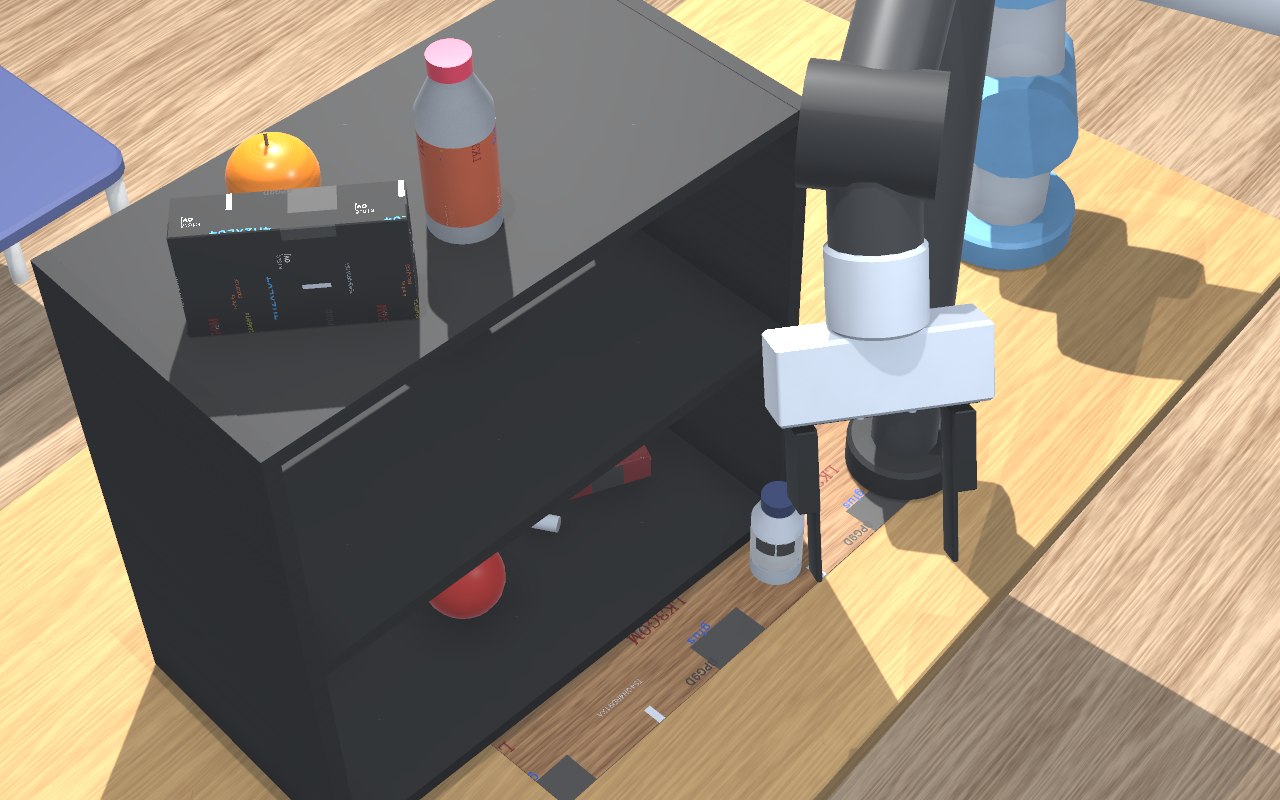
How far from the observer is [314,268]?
4.284 feet

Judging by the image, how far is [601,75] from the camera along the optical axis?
4.987 feet

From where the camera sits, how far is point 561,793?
5.349 ft

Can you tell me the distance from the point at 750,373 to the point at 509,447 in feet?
0.835

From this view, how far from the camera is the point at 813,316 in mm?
1996

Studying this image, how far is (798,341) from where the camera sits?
1.274m

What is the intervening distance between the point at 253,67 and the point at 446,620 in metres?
2.202

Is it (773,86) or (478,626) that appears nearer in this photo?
(773,86)

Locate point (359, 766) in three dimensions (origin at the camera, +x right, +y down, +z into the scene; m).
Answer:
(-0.221, 0.289, 1.634)

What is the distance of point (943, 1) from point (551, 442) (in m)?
0.486

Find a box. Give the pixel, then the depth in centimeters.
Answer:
(294, 258), 129.8 centimeters

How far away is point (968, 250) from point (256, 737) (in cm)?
85.3

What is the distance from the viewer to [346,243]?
1.294m

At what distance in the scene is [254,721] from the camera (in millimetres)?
1588

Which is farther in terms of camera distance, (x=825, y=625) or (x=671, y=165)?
(x=825, y=625)

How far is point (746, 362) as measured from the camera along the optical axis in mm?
1631

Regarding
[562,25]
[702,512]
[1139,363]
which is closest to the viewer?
[562,25]

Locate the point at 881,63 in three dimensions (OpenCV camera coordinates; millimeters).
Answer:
(143, -200, 1229)
